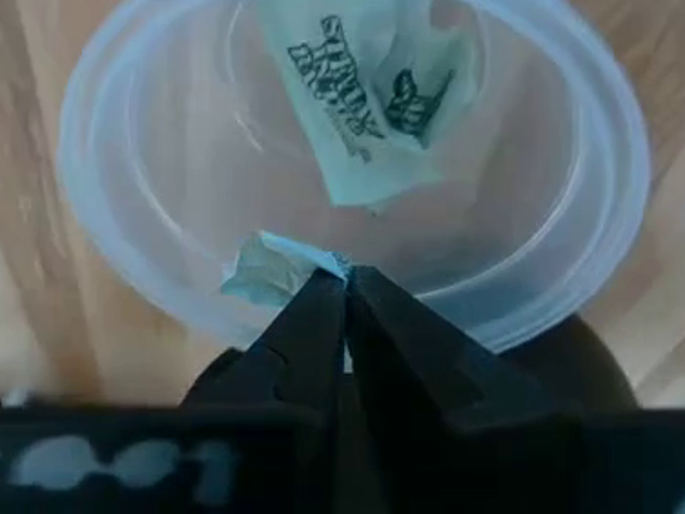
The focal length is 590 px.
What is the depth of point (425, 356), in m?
0.071
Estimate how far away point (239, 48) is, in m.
0.154
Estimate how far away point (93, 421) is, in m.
0.035
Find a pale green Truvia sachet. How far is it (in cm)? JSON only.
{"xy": [379, 68], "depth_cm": 14.2}
